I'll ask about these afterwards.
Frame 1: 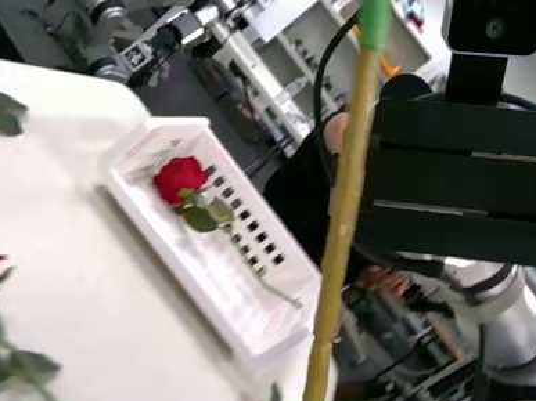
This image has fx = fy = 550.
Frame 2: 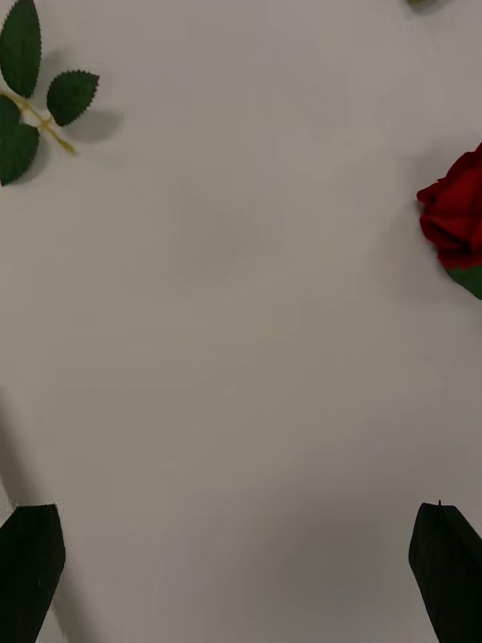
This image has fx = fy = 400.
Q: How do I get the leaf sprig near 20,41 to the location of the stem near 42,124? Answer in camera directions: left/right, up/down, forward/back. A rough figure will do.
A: Right: 0cm, down: 4cm, forward: 3cm.
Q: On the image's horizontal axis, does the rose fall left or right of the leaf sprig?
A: Right.
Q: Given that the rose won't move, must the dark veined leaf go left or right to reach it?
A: Right.
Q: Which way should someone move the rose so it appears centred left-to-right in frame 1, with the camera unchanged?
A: Right.
